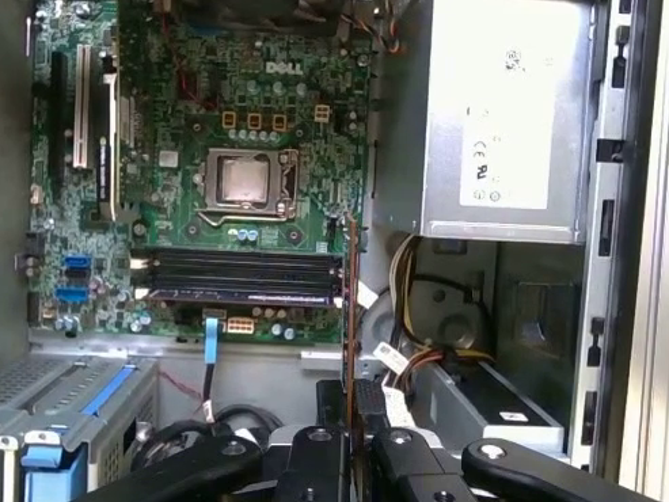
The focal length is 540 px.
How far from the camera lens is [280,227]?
1.297 feet

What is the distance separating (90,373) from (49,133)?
0.566 ft

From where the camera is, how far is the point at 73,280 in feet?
1.263

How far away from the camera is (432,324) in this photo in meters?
0.421

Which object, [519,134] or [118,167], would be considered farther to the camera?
[118,167]

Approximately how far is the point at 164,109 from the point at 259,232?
0.113 metres

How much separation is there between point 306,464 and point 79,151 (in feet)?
1.084

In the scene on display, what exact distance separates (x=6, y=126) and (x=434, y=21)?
0.283 m

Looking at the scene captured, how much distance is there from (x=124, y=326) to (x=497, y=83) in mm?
304

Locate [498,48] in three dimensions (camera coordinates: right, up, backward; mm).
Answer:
(78, 96, -255)

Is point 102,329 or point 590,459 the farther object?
point 102,329

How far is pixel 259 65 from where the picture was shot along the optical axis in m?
0.384

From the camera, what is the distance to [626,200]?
256 mm

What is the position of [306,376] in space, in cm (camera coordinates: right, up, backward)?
(-2.3, -9.9, -42.4)

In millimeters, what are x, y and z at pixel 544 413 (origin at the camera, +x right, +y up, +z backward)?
(111, -86, -292)

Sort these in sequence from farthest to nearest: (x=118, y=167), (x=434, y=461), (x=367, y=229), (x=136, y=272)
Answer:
(x=367, y=229), (x=136, y=272), (x=118, y=167), (x=434, y=461)

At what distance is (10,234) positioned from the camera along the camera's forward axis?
355 millimetres

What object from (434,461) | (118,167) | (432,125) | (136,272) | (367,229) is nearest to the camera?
(434,461)

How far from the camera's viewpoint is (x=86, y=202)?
0.380 meters

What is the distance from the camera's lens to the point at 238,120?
0.385 m

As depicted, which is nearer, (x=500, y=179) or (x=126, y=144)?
(x=500, y=179)

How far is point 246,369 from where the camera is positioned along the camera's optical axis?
1.380 feet

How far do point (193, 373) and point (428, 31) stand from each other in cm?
30.0
